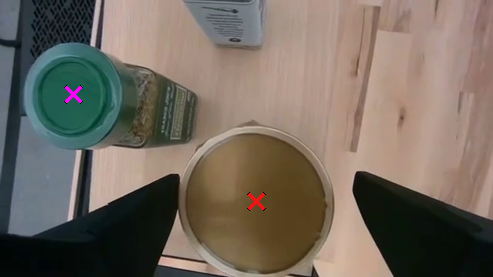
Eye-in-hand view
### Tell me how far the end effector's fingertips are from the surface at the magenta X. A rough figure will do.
I'd put it at 9 cm.

